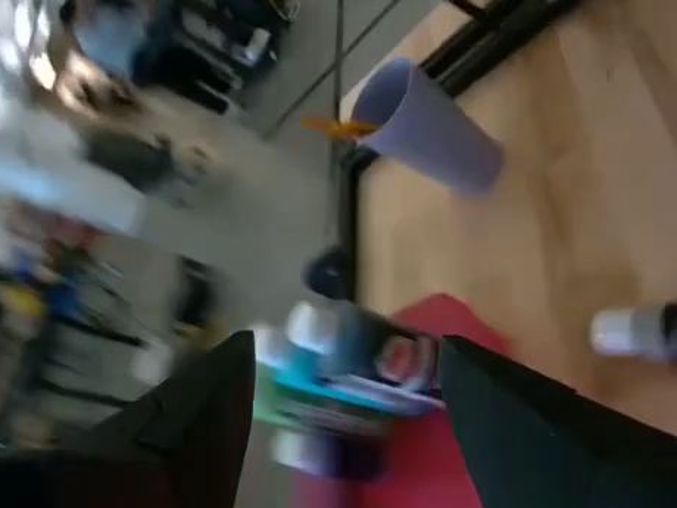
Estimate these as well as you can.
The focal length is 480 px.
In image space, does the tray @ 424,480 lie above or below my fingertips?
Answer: below
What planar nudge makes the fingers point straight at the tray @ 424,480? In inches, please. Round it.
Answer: right 3 in; down 9 in
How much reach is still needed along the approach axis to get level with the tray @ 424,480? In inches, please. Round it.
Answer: 8 in
